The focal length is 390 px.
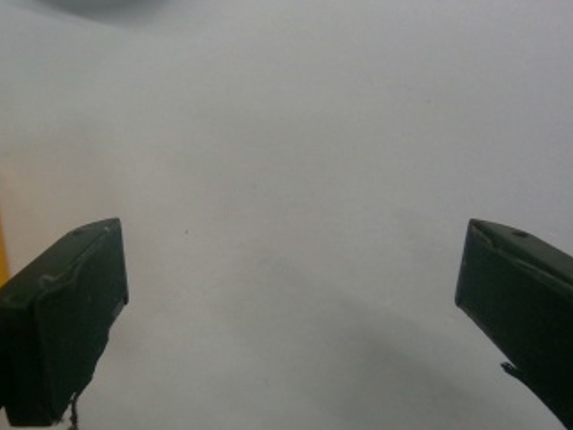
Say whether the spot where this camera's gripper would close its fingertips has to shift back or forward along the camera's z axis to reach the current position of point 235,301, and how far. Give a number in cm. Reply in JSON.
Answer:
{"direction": "forward", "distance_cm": 1.9}

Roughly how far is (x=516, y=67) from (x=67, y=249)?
0.679 ft

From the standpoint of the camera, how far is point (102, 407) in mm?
114

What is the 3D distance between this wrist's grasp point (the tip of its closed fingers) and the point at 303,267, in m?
0.029

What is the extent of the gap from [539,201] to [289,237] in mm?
95

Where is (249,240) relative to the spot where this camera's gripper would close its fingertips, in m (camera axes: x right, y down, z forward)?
(-0.014, 0.003, 0.031)

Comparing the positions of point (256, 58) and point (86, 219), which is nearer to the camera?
point (86, 219)

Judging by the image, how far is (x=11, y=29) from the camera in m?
0.208

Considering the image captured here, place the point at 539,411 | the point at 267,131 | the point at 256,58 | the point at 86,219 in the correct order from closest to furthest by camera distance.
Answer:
the point at 539,411 < the point at 86,219 < the point at 267,131 < the point at 256,58

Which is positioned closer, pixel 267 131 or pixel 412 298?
pixel 412 298

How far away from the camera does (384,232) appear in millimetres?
146

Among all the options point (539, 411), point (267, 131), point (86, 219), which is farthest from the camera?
point (267, 131)

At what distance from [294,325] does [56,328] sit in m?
0.080

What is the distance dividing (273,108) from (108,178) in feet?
0.258

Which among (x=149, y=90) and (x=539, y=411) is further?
(x=149, y=90)

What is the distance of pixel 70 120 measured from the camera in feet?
0.569

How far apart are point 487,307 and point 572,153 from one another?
11.7 centimetres

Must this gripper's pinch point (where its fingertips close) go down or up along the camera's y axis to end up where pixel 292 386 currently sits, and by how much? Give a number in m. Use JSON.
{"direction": "down", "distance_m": 0.046}

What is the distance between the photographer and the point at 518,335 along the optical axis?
0.249 feet

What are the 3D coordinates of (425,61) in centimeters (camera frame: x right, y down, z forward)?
(6.7, -7.5, 19.4)

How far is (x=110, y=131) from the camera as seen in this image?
170mm

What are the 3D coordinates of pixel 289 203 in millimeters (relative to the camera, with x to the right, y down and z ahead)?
(1, -4, 152)

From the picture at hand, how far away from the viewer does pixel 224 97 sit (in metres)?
0.181

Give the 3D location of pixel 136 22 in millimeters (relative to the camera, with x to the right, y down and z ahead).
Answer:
(-84, -108, 211)

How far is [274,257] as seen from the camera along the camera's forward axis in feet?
0.461

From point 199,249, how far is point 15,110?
0.122 m

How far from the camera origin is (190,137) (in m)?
0.169
